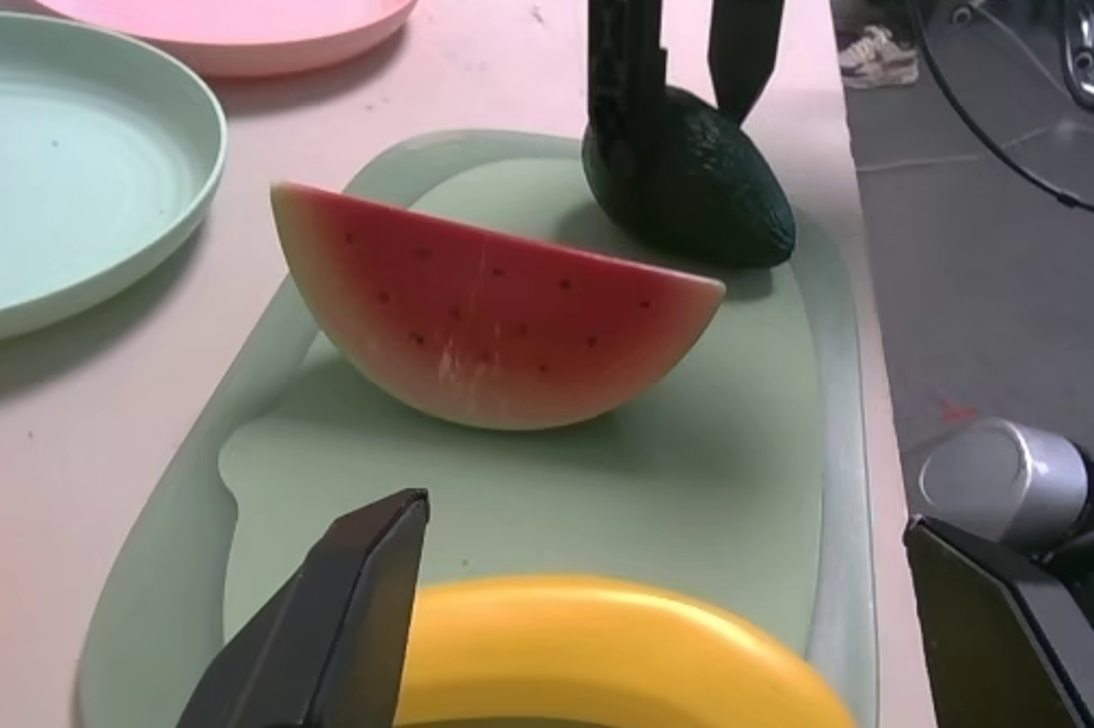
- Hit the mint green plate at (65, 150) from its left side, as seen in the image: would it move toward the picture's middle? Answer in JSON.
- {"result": "yes"}
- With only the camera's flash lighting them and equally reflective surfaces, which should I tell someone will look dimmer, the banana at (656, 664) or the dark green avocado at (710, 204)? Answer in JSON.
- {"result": "the dark green avocado"}
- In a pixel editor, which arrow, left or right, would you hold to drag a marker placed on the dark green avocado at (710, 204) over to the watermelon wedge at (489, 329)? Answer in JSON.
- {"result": "left"}
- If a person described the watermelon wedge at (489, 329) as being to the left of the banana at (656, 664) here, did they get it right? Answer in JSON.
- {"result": "yes"}
